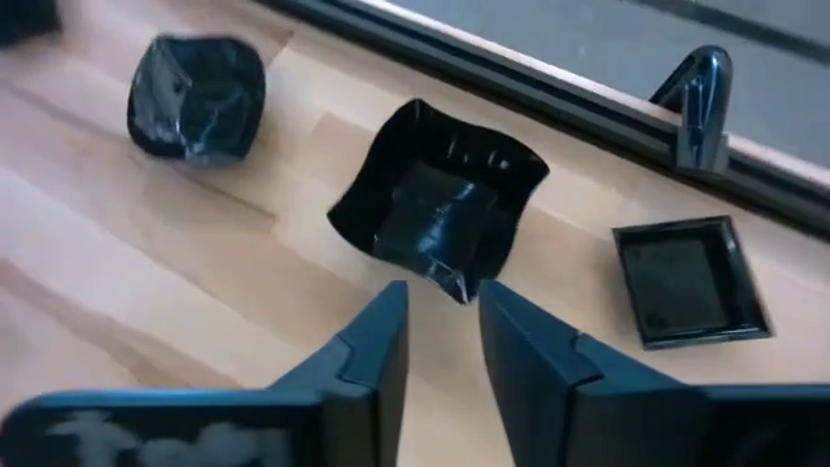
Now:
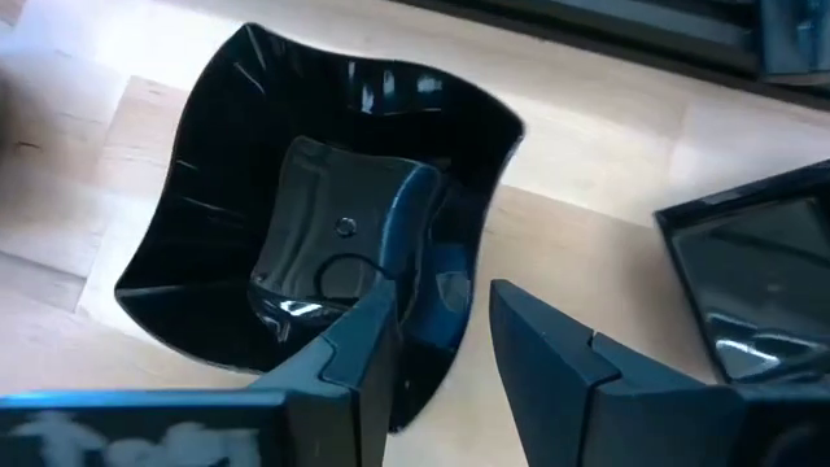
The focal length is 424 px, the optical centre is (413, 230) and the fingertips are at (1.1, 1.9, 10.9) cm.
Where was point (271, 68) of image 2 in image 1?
[420, 123]
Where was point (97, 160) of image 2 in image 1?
[297, 153]
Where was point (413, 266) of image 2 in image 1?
[472, 241]
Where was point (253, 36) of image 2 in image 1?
[418, 105]
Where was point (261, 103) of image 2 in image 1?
[407, 140]
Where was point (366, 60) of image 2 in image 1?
[474, 126]
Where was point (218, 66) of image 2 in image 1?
[396, 118]
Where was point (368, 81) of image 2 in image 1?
[465, 136]
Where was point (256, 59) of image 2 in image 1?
[415, 117]
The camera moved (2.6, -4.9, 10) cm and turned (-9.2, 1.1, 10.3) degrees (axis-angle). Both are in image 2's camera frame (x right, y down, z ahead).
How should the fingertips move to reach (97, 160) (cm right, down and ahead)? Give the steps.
Match in image 1: (297, 153)
Lens distortion: small
Corrected for the turn = (297, 153) rotated by (9.2, -1.1, -10.3) degrees = (265, 104)
Shift in x = 265 - 97 = 168 px
Pixels from centre = 265 - 413 = -148 px
Depth = (focal length * move right - pixels from centre * move ahead) / shift = (424 * 2.6 - (-148) * 10) / 168 = (1102.4 - (-1480)) / 168 = 2582.4 / 168 = 15.4 cm
Right of the camera = (x - centre x) * depth / focal length = (97 - 413) * 15.4 / 424 = -11.5 cm
Down from the camera = (y - centre y) * depth / focal length = (160 - 230) * 15.4 / 424 = -2.5 cm
From the fingertips = (right, down, depth) - fingertips = (-11.5, -2.5, 15.4) - (1.1, 1.9, 10.9) = (-12.6, -4.4, 4.5) cm
Between the fingers? no
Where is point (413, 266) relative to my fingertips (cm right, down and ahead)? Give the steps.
Match in image 1: (472, 241)
Lens distortion: small
Corrected for the turn = (472, 241) rotated by (9.2, -1.1, -10.3) degrees = (459, 163)
Shift in y = 163 - 266 = -103 px
Pixels from centre = 163 - 230 = -67 px
Depth = (focal length * move down - pixels from centre * move ahead) / shift = (424 * (-4.9) - (-67) * 10) / (-103) = (-2077.6 - (-670)) / (-103) = -1407.6 / (-103) = 13.7 cm
Right of the camera = (x - centre x) * depth / focal length = (413 - 413) * 13.7 / 424 = 0.0 cm
Down from the camera = (y - centre y) * depth / focal length = (266 - 230) * 13.7 / 424 = 1.2 cm
From the fingertips = (right, down, depth) - fingertips = (0.0, 1.2, 13.7) - (1.1, 1.9, 10.9) = (-1.1, -0.7, 2.8) cm
Between the fingers? no
